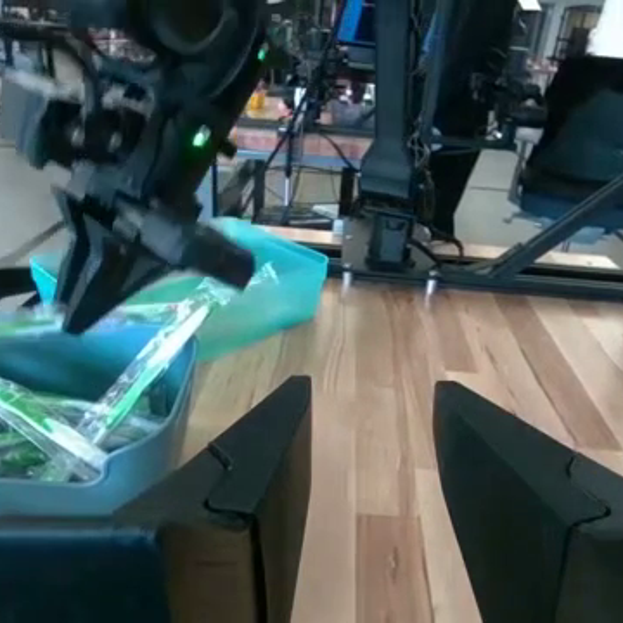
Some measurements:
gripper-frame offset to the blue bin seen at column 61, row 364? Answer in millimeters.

left by 214, down by 127, forward by 296

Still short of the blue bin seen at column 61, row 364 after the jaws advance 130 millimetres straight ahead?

yes

